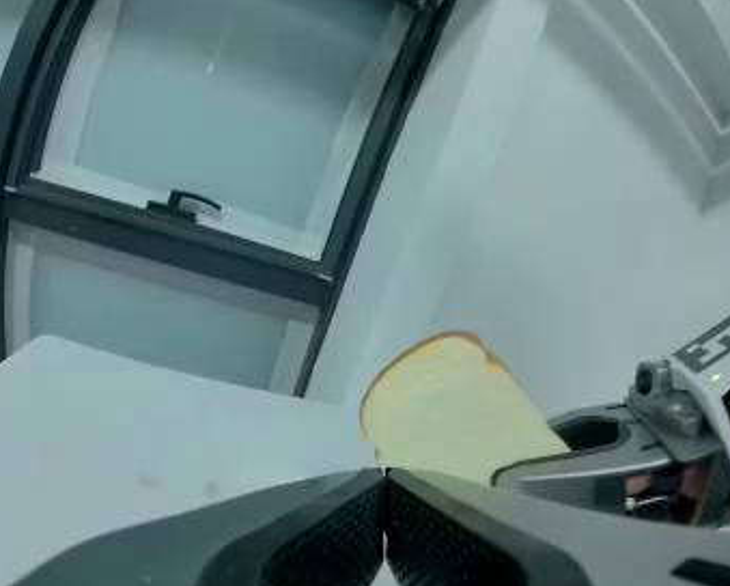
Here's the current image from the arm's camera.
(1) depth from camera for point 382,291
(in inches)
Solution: 21.7 inches
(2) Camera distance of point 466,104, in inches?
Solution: 18.8 inches
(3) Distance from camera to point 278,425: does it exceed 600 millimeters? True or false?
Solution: false
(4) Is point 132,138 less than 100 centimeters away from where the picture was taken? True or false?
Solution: true
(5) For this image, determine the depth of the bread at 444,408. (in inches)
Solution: 7.3 inches
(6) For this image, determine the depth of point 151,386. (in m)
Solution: 0.414 meters
